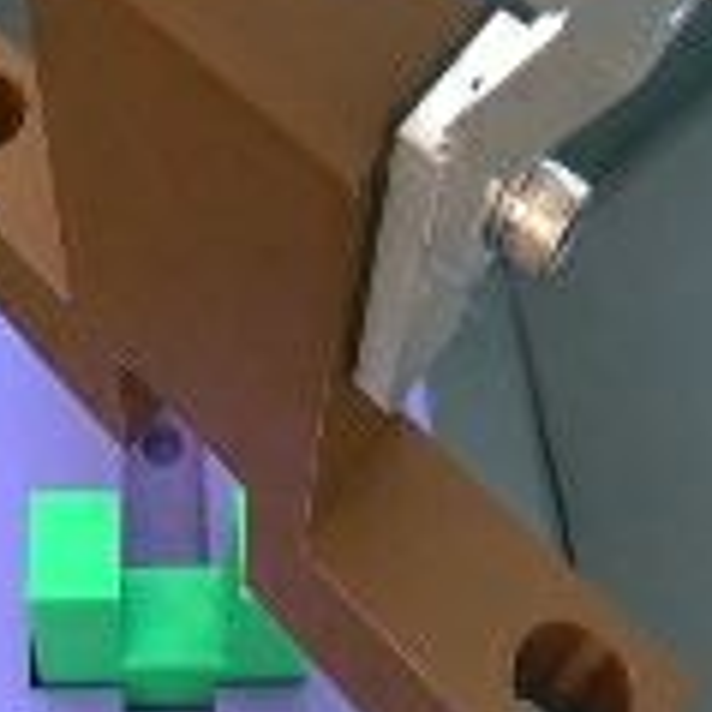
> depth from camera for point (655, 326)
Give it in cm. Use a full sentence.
The distance between the camera and point (655, 326) comes out to 47cm.
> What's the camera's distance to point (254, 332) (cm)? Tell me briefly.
The camera depth at point (254, 332) is 14cm.
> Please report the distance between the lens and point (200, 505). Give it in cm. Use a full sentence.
From where the picture was taken, point (200, 505) is about 40cm away.
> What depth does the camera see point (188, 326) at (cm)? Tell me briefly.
The picture puts point (188, 326) at a depth of 15cm.
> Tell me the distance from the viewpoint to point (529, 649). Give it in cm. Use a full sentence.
Relative to the camera, point (529, 649) sits at a depth of 17cm.
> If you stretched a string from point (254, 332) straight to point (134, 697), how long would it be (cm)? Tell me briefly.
A string stretched from point (254, 332) to point (134, 697) would measure 24cm.
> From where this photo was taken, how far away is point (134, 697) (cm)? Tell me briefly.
The picture puts point (134, 697) at a depth of 35cm.
